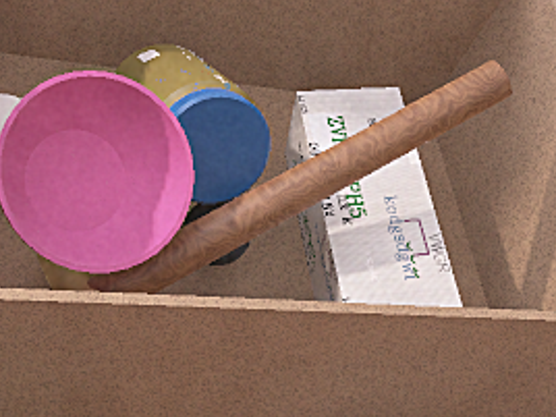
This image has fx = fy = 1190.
Is the spot at pixel (486, 256) or the spot at pixel (191, 196) the nearer one?
spot at pixel (191, 196)
Is the spot at pixel (525, 291) or the spot at pixel (287, 378) the nearer one?
spot at pixel (287, 378)
Give the depth of the spot at pixel (214, 198) relative to the camera. Measure in inches. Number only.
27.2
What is the depth value of the bowl at (94, 171) (inches)? Number only.
26.3
How far is the spot at pixel (214, 198) from the bowl at (94, 171) (inches)? Number only.
2.8
If I drew a straight line from the spot at pixel (486, 256) to the spot at pixel (395, 171), how long would it be (inches)? Number only.
4.6
